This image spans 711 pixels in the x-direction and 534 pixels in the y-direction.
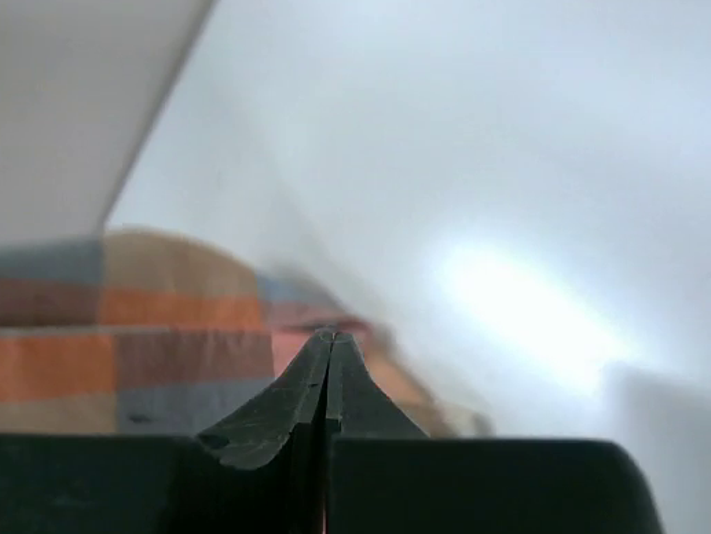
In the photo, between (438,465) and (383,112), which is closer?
(438,465)

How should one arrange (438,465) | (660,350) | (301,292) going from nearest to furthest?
(438,465) < (660,350) < (301,292)

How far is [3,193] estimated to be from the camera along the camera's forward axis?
1.890 feet

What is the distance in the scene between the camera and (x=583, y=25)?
369 mm

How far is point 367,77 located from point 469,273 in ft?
0.672

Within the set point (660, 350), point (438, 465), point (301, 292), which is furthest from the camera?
point (301, 292)

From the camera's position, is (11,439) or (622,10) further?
(622,10)

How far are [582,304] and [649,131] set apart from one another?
0.114 metres

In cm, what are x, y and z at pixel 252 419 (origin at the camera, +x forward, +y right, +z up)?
(8.6, -1.6, -2.4)

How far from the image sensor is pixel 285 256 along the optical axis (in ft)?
1.592

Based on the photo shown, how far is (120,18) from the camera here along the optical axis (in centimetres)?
57.1

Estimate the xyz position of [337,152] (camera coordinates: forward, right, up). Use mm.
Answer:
(474, -16, 100)

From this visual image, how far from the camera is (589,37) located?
14.36 inches

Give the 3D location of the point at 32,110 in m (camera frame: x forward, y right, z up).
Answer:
(0.556, -0.335, 0.162)

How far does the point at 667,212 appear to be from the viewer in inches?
12.41

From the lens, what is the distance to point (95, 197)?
2.124 ft

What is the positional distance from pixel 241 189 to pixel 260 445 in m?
0.486

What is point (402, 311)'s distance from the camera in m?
0.404

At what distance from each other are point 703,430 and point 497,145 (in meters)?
0.220

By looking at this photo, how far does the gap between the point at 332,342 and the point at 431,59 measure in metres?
0.364

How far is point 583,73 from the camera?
1.188 ft

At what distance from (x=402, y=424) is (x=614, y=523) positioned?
0.056m

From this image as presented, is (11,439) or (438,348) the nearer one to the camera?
(11,439)
